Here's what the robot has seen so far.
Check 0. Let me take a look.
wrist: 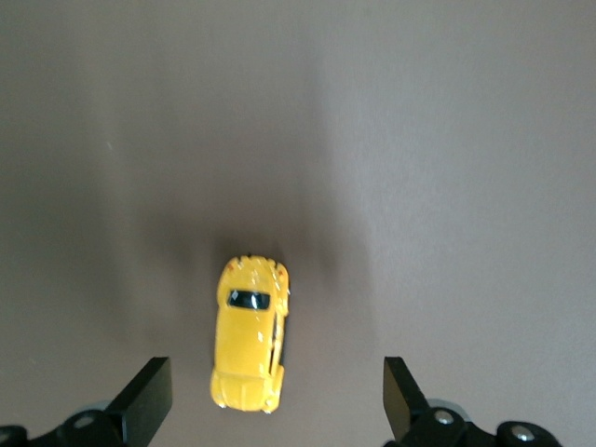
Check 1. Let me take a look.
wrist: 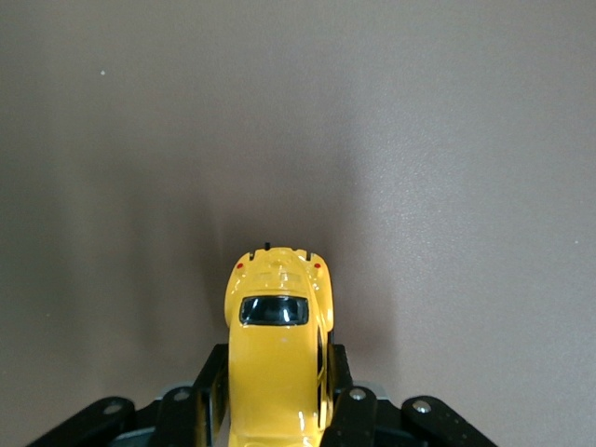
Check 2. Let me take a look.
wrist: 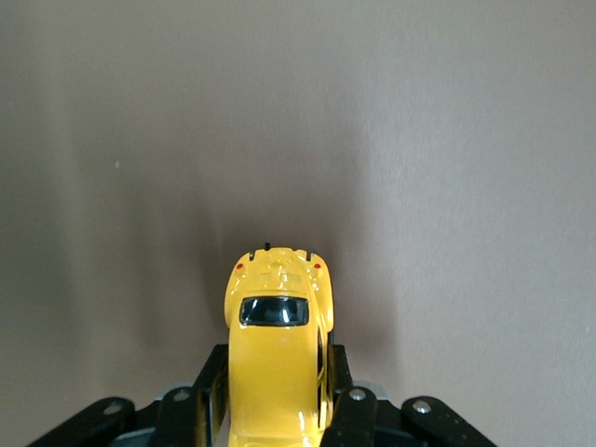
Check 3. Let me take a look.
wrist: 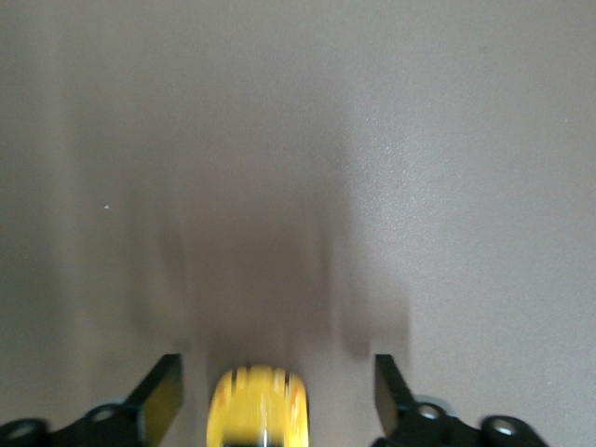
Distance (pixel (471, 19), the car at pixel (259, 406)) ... 19 cm.
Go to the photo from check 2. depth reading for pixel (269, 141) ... 16 cm.
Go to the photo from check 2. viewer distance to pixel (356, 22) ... 15 cm.
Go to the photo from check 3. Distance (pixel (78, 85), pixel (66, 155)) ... 3 cm.
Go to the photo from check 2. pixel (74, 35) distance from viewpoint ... 16 cm.
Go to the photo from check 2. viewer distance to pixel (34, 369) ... 18 cm.
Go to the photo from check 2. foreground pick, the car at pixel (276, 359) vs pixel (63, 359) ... The car at pixel (276, 359).
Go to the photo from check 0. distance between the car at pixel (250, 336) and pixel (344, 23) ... 20 cm.
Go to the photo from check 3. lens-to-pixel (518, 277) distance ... 16 cm.
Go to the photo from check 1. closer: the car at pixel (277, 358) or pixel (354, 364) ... The car at pixel (277, 358).
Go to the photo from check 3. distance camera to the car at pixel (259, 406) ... 15 cm.
